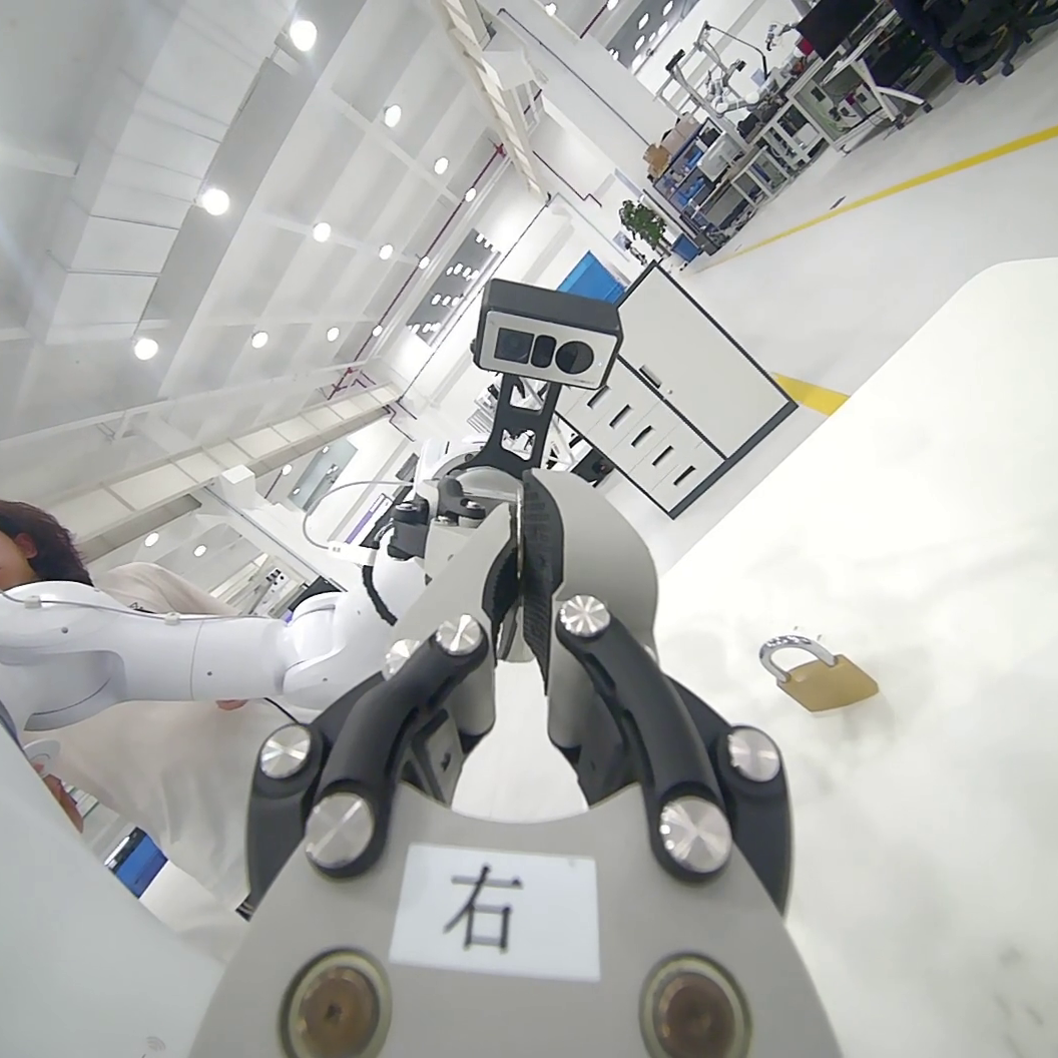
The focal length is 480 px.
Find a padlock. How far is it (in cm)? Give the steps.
Pixel: (819, 680)
Edges: (771, 639), (852, 704)
Size in the image = sqrt((852 - 771)^2 + (704 - 639)^2) = 104 px
Physical size: about 5.5 cm
Depth = focal length * physical size / size in the image = 480 * 5.5 / 104 = 25.4 cm
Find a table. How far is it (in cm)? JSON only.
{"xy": [960, 480], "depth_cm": 29.0}
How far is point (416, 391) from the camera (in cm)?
560.8
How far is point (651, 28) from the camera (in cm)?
479.2
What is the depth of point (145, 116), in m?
2.35
